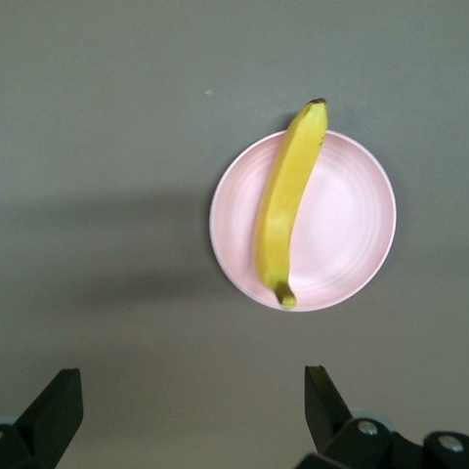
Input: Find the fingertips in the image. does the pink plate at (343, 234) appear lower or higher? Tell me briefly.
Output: The pink plate at (343, 234) is higher in the image.
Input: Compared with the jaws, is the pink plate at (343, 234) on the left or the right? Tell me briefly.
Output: Hmm, right.
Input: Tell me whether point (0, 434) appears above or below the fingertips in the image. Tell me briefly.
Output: In the image, point (0, 434) is below the fingertips.
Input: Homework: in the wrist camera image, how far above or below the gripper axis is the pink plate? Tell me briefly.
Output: Estimate: 31 mm up.
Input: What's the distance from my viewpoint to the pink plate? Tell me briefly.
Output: That's 418 mm.
